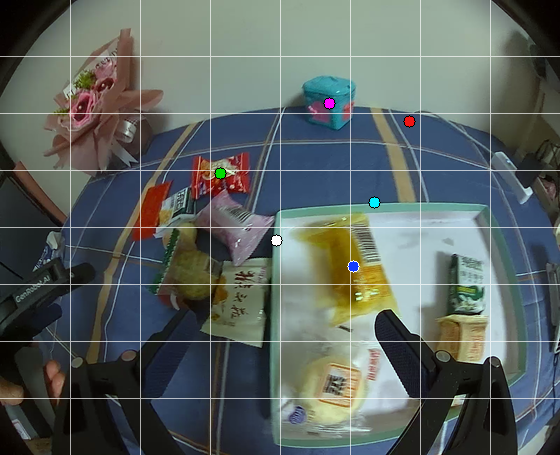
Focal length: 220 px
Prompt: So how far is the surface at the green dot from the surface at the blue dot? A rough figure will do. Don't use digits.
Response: twenty-one centimetres

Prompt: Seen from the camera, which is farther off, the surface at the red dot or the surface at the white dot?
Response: the surface at the red dot

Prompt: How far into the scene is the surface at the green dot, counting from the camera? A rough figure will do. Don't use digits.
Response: twenty-seven centimetres

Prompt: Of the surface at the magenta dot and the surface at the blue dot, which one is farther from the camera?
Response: the surface at the magenta dot

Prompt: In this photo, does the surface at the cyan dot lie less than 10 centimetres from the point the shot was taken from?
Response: no

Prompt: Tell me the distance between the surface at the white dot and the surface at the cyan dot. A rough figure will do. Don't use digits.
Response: fourteen centimetres

